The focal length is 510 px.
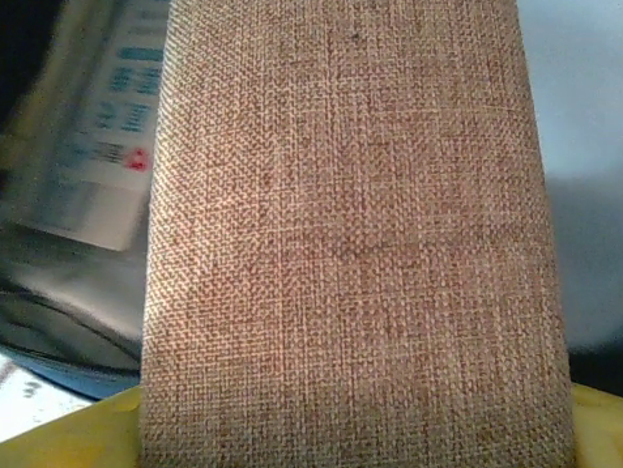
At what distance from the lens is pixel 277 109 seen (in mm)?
74

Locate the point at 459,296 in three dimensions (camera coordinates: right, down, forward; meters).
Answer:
(0.020, 0.008, 0.069)

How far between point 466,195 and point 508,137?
0.039ft

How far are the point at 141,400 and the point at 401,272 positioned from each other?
0.129ft

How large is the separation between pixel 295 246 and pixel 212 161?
0.69 inches

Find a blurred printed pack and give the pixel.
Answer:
(111,148)

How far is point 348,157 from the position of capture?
0.072 m

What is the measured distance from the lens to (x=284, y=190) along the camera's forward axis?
72mm

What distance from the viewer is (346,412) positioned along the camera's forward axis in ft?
0.216

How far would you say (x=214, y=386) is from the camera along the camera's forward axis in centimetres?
6.9

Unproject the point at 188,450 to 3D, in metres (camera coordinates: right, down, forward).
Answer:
(-0.016, 0.028, 0.067)

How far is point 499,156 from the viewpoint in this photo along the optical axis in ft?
0.241

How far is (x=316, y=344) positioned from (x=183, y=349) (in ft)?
0.060

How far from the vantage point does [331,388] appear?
0.218ft

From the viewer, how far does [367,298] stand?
0.068m
